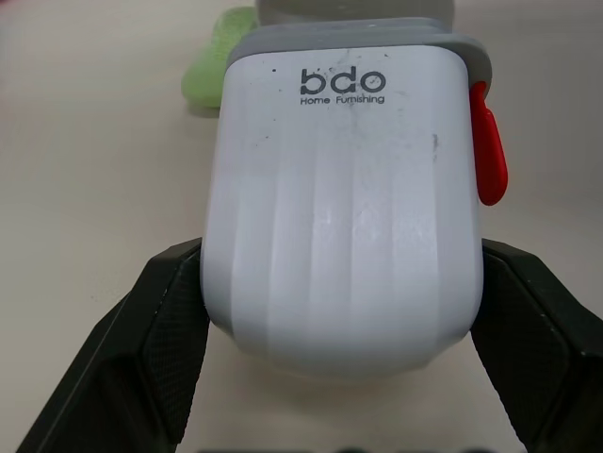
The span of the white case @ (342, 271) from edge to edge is 6 cm.
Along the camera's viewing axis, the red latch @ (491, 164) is 9 cm out.
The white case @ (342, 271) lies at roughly 7 cm from the camera.
